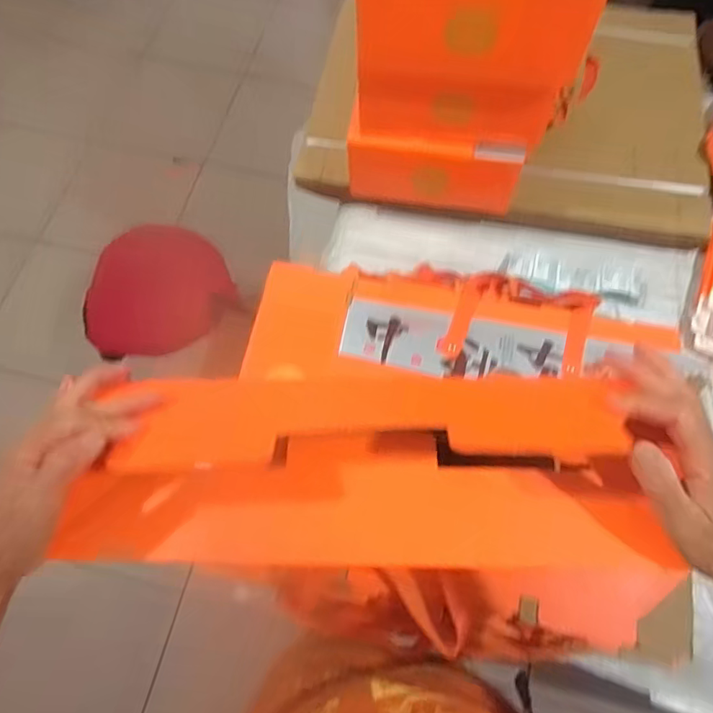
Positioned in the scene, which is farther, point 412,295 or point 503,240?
point 503,240

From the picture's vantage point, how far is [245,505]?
1.256ft

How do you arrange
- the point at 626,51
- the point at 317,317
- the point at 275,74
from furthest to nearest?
1. the point at 275,74
2. the point at 626,51
3. the point at 317,317

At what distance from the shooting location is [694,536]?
30.9 centimetres

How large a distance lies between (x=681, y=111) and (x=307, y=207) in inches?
29.15

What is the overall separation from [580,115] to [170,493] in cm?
84.9

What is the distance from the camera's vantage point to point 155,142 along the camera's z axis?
199.5 centimetres

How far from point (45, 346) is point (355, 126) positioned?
147.5 centimetres

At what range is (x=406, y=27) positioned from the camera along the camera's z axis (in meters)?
0.548

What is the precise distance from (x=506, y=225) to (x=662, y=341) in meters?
0.304

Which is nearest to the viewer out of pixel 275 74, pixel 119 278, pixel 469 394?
pixel 469 394

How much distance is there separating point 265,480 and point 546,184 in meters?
0.710

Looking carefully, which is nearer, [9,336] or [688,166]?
[688,166]

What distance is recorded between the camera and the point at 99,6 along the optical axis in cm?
211.2

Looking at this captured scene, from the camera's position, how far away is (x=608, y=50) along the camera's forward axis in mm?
835

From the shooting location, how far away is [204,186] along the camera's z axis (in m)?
1.737

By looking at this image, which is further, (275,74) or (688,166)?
(275,74)

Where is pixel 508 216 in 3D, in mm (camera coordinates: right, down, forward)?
(249, -230, 872)

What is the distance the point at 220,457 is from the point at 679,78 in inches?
36.43

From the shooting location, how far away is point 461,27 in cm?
54.1

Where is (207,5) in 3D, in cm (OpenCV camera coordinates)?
(-61.1, -144.0, 213.0)

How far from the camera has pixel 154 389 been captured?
0.375 metres

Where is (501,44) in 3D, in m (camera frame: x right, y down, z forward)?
(0.154, -0.331, 0.550)
